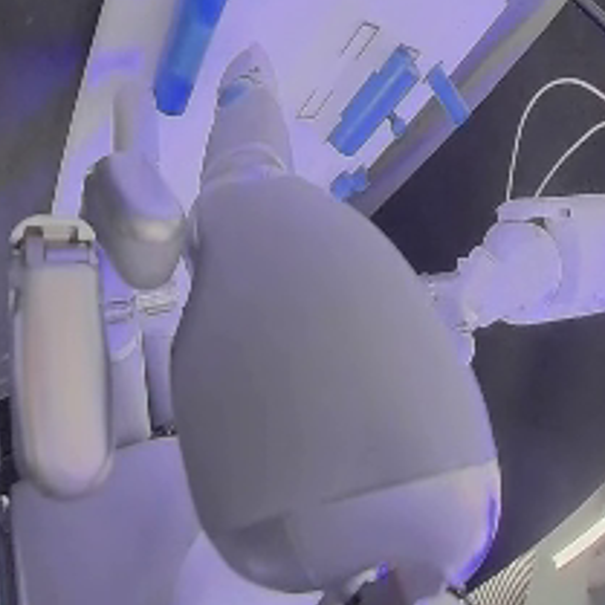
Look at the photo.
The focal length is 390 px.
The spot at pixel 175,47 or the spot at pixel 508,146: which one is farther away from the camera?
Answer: The spot at pixel 508,146.
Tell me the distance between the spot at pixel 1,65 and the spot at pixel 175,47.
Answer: 5.3 cm.
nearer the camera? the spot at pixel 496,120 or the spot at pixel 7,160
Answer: The spot at pixel 7,160.
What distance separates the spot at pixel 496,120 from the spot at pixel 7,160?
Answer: 80.9 cm.
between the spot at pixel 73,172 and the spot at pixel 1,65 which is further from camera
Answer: The spot at pixel 73,172.
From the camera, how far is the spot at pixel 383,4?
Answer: 17.7 cm.
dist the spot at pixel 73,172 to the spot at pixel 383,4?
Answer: 16.5 cm.
